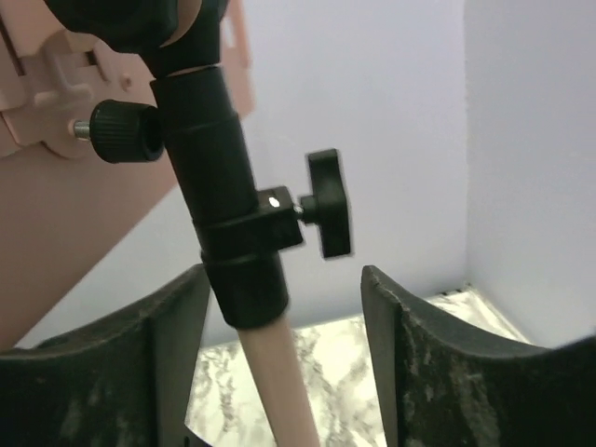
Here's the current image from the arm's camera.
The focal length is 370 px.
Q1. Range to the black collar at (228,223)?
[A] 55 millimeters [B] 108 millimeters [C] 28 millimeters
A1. [B]

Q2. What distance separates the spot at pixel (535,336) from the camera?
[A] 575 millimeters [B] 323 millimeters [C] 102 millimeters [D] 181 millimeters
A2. [A]

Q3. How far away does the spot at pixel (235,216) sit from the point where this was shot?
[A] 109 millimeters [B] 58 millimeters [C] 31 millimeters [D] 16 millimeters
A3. [A]

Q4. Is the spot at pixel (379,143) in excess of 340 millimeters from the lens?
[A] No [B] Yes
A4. [B]

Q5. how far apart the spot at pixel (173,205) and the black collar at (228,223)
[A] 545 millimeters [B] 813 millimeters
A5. [A]

